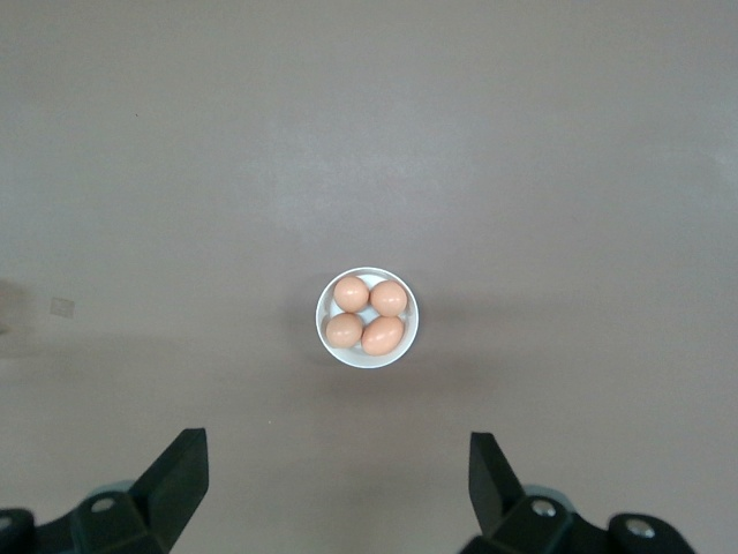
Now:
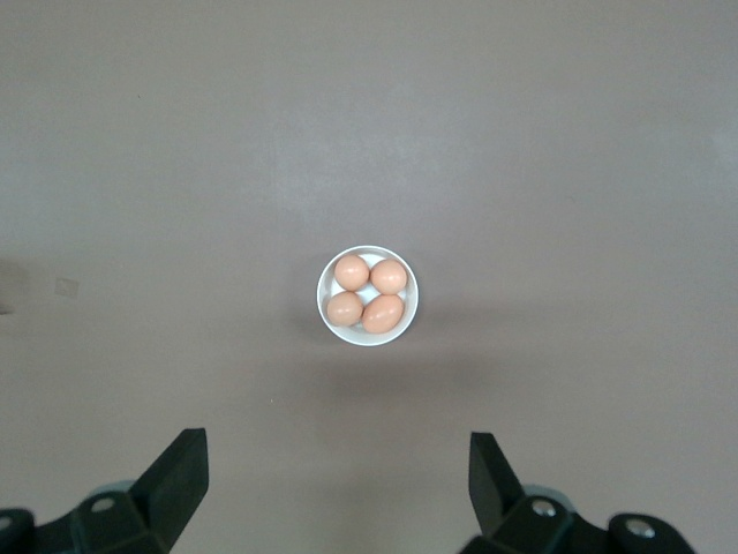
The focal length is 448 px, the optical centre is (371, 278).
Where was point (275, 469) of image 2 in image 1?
[273, 491]
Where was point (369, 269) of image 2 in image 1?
[369, 290]
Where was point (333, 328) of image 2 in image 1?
[333, 350]
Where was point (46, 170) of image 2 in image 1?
[43, 189]
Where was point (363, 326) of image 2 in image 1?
[363, 347]
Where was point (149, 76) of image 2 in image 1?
[147, 95]
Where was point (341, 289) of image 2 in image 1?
[341, 310]
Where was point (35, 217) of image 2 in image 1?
[31, 236]
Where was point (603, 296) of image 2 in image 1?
[605, 316]
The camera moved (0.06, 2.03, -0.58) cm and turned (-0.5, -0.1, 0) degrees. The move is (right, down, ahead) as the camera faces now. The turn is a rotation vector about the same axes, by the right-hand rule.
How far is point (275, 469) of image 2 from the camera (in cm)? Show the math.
Same point in image 1: (273, 491)
Lens distortion: small
Without the rotation = (273, 491) rotated by (0.5, 0.1, 0) degrees = (274, 486)
Shift in y = 486 - 469 = 17 px
Pixels from centre = 486 - 278 = 208 px
Depth = (focal length * move down - pixels from centre * move ahead) / shift = (448 * 2.03 - 208 * (-0.58)) / 17 = (909.44 - (-120.64)) / 17 = 1030.08 / 17 = 60.6 cm
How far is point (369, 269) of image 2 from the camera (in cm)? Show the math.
Same point in image 1: (369, 290)
Lens distortion: small
Without the rotation = (369, 290) rotated by (0.5, 0.1, 0) degrees = (370, 286)
Shift in y = 286 - 269 = 17 px
Pixels from centre = 286 - 278 = 8 px
Depth = (focal length * move down - pixels from centre * move ahead) / shift = (448 * 2.03 - 8 * (-0.58)) / 17 = (909.44 - (-4.64)) / 17 = 914.08 / 17 = 53.8 cm
